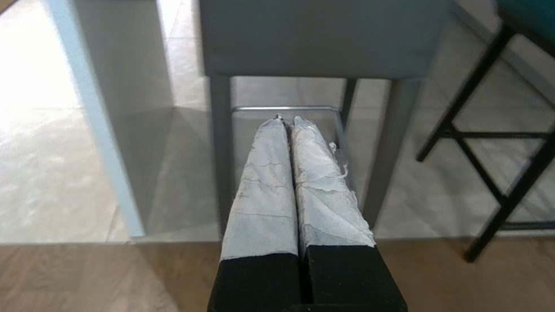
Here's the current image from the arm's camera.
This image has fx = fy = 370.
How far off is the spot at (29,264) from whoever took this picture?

882 mm

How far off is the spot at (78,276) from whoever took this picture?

871 mm

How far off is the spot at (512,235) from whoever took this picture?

1051 mm

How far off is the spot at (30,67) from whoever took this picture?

1531 mm

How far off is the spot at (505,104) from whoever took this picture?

1510 mm

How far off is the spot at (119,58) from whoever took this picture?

766 mm

